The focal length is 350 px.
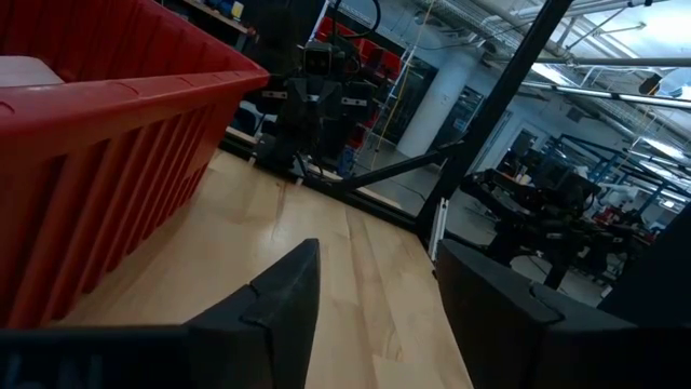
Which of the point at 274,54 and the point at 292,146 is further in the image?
the point at 274,54

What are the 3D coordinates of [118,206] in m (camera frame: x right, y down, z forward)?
(-0.159, 0.006, 0.240)

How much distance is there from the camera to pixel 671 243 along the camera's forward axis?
2.106 ft

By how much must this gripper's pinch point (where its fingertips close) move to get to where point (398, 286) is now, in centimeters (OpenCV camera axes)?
(7.3, 12.6, 45.9)

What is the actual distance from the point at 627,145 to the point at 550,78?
156.6 cm

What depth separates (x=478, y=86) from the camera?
595.1cm

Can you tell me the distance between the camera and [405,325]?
1.564 ft

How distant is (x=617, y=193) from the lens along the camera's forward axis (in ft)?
16.721

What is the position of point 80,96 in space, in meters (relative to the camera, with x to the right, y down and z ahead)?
(-0.104, -0.039, 0.135)

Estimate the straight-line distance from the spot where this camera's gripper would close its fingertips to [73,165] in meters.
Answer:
0.145

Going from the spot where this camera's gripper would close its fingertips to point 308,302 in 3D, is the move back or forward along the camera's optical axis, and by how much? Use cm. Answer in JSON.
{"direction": "back", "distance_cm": 2.4}

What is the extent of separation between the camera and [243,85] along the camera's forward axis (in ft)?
1.185

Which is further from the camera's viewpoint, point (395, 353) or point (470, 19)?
point (470, 19)

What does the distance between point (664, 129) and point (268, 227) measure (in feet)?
22.407

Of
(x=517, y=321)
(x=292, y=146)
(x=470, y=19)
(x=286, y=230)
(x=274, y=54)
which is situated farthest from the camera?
(x=470, y=19)

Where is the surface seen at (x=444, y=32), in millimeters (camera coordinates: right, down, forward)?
(1606, -2745, 5795)

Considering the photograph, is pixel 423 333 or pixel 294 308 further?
pixel 423 333

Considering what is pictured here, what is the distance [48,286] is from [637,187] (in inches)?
256.16

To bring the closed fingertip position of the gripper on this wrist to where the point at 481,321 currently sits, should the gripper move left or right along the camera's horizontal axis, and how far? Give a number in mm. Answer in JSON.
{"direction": "right", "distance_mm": 20}

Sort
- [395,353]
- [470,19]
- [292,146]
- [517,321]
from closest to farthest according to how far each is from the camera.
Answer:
1. [517,321]
2. [395,353]
3. [292,146]
4. [470,19]

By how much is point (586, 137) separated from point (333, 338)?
6.490 m

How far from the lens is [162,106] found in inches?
7.44

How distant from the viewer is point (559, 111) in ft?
18.206

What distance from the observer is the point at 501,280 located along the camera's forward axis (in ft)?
0.248

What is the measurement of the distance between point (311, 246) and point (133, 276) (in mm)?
307

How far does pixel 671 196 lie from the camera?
477.4 centimetres

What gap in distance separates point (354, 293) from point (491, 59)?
253.45 inches
